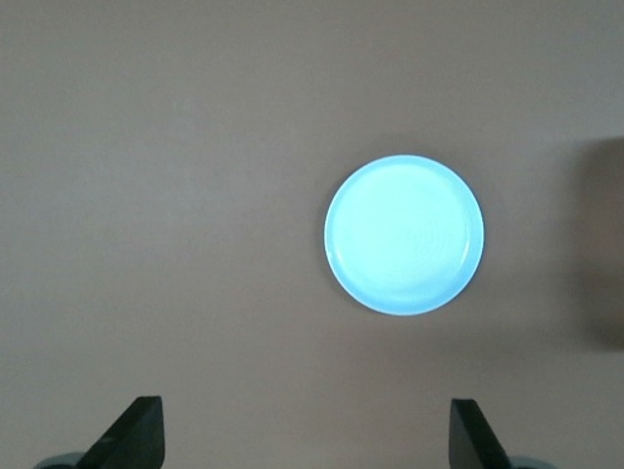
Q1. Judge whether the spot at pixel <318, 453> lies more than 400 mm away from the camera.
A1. Yes.

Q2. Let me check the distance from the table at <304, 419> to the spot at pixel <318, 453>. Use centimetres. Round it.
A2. Measured point to point, the table at <304, 419> and the spot at pixel <318, 453> are 5 cm apart.

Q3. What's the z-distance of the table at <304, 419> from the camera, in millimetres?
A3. Relative to the camera, the table at <304, 419> sits at a depth of 596 mm.

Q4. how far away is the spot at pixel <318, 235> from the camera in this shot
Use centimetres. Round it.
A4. Measured from the camera, the spot at pixel <318, 235> is 59 cm away.

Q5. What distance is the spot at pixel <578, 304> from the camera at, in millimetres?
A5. The range from the camera to the spot at pixel <578, 304> is 571 mm.

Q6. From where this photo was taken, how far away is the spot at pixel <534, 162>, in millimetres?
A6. Relative to the camera, the spot at pixel <534, 162> sits at a depth of 572 mm.

